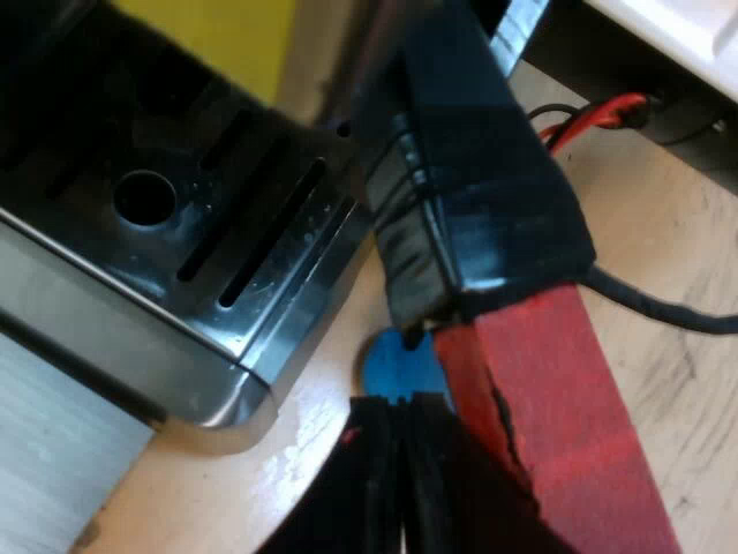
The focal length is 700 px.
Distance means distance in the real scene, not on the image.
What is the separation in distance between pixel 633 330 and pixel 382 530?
0.981 ft

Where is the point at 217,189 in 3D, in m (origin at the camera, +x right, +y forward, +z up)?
(-0.055, 0.239, 0.036)

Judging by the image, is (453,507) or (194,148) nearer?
(453,507)

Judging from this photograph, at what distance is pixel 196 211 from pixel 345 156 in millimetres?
59

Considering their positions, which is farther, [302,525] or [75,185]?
[75,185]

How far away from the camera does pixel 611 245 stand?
35.9 centimetres

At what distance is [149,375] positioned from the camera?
0.220 meters

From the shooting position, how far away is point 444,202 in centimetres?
10.3

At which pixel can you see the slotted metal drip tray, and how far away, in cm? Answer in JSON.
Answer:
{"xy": [265, 242], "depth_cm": 24.0}

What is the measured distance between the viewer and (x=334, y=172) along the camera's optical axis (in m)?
0.256

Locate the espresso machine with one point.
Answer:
(334, 69)

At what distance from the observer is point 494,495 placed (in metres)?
0.084

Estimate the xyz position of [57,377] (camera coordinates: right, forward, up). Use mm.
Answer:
(-97, 214, -25)

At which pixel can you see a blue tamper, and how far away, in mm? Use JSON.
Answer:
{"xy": [392, 367], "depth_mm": 285}

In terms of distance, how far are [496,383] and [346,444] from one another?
0.073 ft

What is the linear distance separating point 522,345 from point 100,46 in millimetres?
204

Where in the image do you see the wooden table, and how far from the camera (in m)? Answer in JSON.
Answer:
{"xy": [657, 255], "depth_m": 0.367}

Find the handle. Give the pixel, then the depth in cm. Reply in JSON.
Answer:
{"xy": [484, 197], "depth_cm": 10.6}

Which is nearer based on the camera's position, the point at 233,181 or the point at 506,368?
the point at 506,368

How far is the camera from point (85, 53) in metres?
0.236

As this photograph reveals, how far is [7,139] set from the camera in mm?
220

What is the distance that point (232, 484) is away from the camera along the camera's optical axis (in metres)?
0.270
